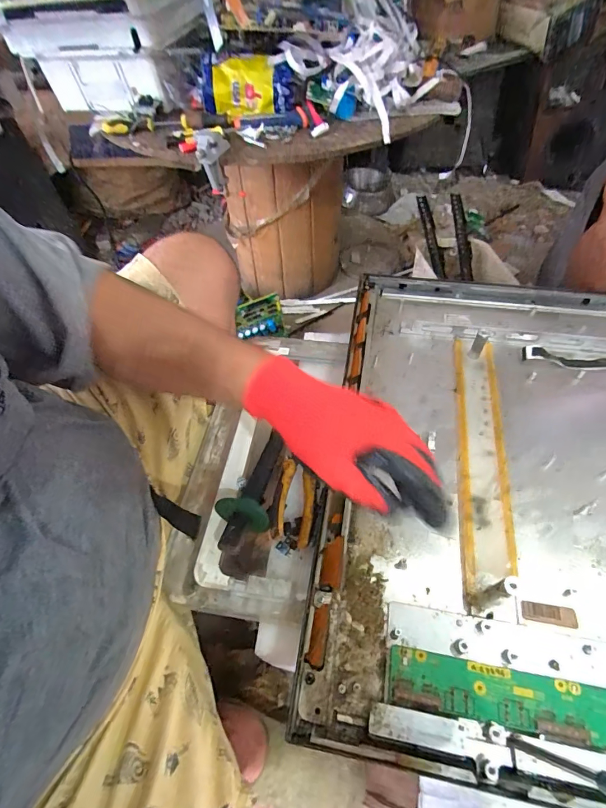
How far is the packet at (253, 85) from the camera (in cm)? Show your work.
Opposite edges: (200, 85), (294, 85)
True size ≈ 15.7 cm
Apparent size = 294 - 200 = 94 px
Focal length ≈ 390 px
Distance from the camera = focal length * true size / apparent size = 390 * 15.7 / 94 = 65.1 cm
